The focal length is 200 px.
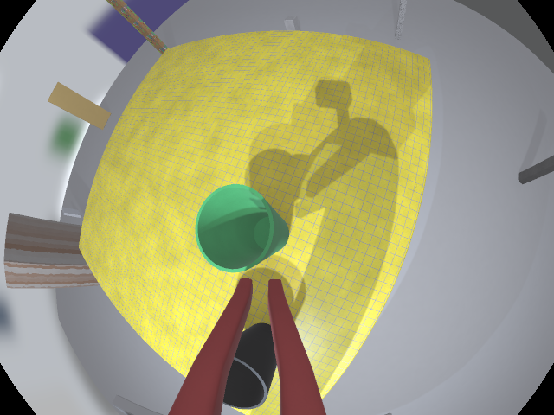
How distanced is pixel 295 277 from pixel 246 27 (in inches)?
99.91

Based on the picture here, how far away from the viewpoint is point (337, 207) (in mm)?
249

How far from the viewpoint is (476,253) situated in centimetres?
73.7

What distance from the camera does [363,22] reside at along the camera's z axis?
3.937 feet

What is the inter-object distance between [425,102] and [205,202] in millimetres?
364

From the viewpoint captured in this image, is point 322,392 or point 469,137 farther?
point 469,137

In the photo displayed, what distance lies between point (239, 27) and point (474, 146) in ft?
8.479

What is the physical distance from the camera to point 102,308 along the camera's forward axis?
1.464 meters

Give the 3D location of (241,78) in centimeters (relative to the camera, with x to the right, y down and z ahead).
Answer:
(-7.2, -26.0, 33.5)

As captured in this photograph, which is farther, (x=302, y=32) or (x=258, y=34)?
(x=258, y=34)

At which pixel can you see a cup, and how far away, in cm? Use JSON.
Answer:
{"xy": [238, 228], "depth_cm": 23.1}

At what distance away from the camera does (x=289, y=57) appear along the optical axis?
31.5 centimetres

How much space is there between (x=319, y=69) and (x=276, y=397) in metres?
0.571

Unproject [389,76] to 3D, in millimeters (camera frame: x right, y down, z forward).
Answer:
(199, -232, 256)

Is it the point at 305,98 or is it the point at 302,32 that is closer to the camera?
the point at 305,98

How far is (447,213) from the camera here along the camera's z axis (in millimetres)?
842

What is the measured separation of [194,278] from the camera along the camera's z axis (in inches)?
11.27

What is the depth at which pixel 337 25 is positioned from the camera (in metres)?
1.259
